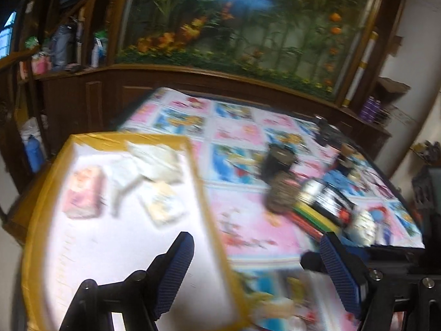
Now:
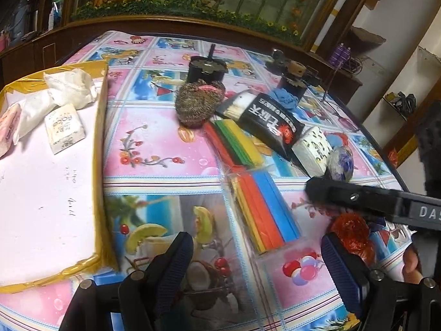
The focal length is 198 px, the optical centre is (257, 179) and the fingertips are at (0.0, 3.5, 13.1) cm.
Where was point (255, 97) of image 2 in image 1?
[320, 185]
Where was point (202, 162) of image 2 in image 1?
[291, 244]
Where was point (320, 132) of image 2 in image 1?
[367, 214]
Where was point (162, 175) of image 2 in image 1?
[263, 255]
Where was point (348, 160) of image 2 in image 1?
[388, 232]
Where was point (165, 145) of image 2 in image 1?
[259, 229]
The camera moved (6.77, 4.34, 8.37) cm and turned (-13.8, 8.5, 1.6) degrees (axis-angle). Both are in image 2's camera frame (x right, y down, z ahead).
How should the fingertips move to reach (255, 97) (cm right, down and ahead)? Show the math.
In image 1: (320, 185)
Lens distortion: too large to triangulate
Depth by eye ≈ 27.0 cm
Right of the camera ≈ -0.3 cm
Down from the camera ≈ -12.0 cm
From the fingertips = (right, down, depth) − fingertips = (-0.3, -12.0, 27.0) − (0.0, 3.5, 13.1) = (-0.3, -15.5, 13.9) cm
Would closing now pinch that exact spot? no
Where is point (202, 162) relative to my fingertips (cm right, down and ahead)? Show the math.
In image 1: (291, 244)
Lens distortion: small
Without the rotation = (291, 244) rotated by (13.8, -8.5, -1.6) degrees = (261, 193)
Shift in x = 261 − 202 = 59 px
Pixels from centre = 261 − 257 = 4 px
Depth = (focal length × move right − pixels from centre × move ahead) ÷ shift = (198 × 6.77 − 4 × 8.37) ÷ 59 = (1340.46 − 33.48) ÷ 59 = 1306.98 ÷ 59 = 22.2 cm
Right of the camera ≈ -6.4 cm
Down from the camera ≈ -2.0 cm
From the fingertips = (right, down, depth) − fingertips = (-6.4, -2.0, 22.2) − (0.0, 3.5, 13.1) = (-6.4, -5.5, 9.1) cm
Would closing now pinch that exact spot? no
